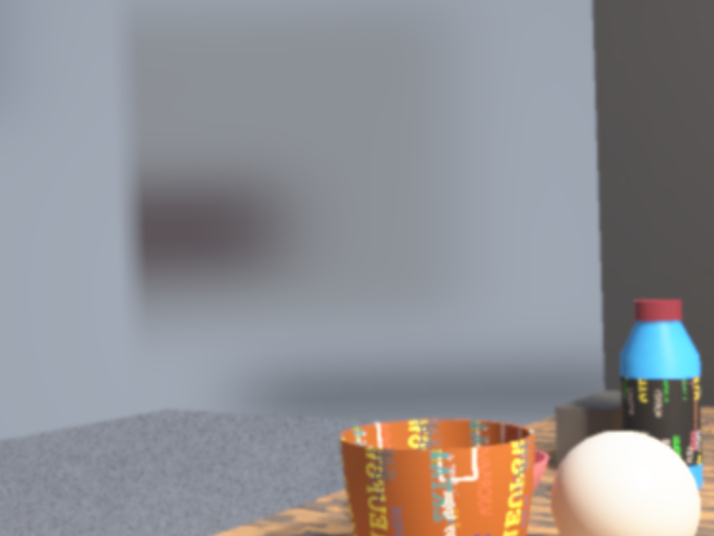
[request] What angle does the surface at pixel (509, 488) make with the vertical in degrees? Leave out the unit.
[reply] 6
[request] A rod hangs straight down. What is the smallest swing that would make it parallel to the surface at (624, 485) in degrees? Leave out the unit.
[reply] 26
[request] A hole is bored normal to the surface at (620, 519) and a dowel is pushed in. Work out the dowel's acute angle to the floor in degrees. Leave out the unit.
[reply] 0
